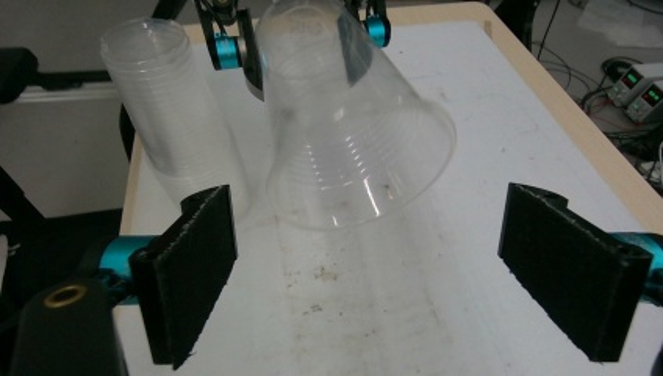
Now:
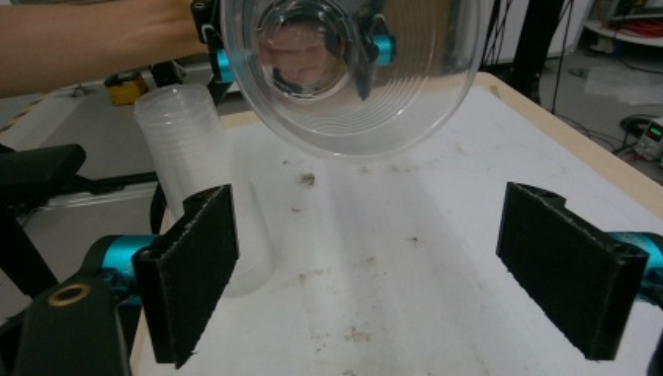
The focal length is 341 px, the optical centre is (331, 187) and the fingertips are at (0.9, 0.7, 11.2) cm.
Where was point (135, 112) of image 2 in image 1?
[101, 51]
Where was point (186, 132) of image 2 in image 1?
[162, 81]
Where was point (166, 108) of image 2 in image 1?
[137, 50]
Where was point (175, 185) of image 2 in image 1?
[150, 133]
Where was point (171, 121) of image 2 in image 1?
[145, 69]
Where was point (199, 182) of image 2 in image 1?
[175, 130]
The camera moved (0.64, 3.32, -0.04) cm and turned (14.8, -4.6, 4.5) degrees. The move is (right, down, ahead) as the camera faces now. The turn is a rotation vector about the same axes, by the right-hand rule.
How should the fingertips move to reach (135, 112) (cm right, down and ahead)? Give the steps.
Match in image 1: (101, 51)
Lens distortion: small
Corrected for the turn = (101, 51) rotated by (-14.8, 4.6, -4.5) degrees = (145, 165)
Shift in y = 165 - 112 = 53 px
Pixels from centre = 165 - 187 = -22 px
Depth = (focal length × move down - pixels from centre × move ahead) / shift = (341 × 3.32 - (-22) × (-0.04)) / 53 = (1132.12 - 0.88) / 53 = 1131.24 / 53 = 21.3 cm
Right of the camera = (x - centre x) × depth / focal length = (135 - 331) × 21.3 / 341 = -12.2 cm
Down from the camera = (y - centre y) × depth / focal length = (112 - 187) × 21.3 / 341 = -4.7 cm
Offset = (right, down, depth) - fingertips = (-12.2, -4.7, 21.3) - (0.9, 0.7, 11.2) = (-13.1, -5.4, 10.1) cm
Would closing now pinch that exact spot? no
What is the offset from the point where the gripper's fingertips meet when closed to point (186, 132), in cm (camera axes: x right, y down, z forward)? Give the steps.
Match in image 1: (162, 81)
Lens distortion: small
Corrected for the turn = (162, 81) rotated by (-14.8, 4.6, -4.5) degrees = (197, 186)
Shift in y = 186 - 132 = 54 px
Pixels from centre = 186 - 187 = -1 px
Depth = (focal length × move down - pixels from centre × move ahead) / shift = (341 × 3.32 - (-1) × (-0.04)) / 54 = (1132.12 - 0.04) / 54 = 1132.08 / 54 = 21.0 cm
Right of the camera = (x - centre x) × depth / focal length = (186 - 331) × 21.0 / 341 = -8.9 cm
Down from the camera = (y - centre y) × depth / focal length = (132 - 187) × 21.0 / 341 = -3.4 cm
Offset = (right, down, depth) - fingertips = (-8.9, -3.4, 21.0) - (0.9, 0.7, 11.2) = (-9.8, -4.1, 9.8) cm
Would closing now pinch that exact spot? no
